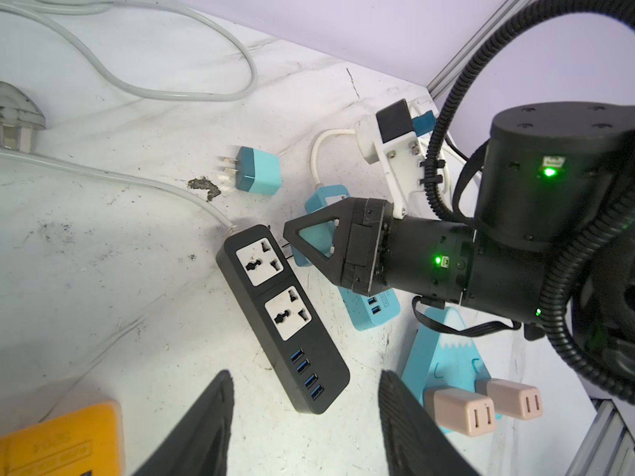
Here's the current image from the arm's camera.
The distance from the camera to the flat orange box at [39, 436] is 140mm.
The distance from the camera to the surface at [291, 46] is 453mm.
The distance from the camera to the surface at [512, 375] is 411mm.
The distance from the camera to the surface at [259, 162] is 289mm.
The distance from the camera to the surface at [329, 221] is 245mm.
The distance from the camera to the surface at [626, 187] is 122mm.
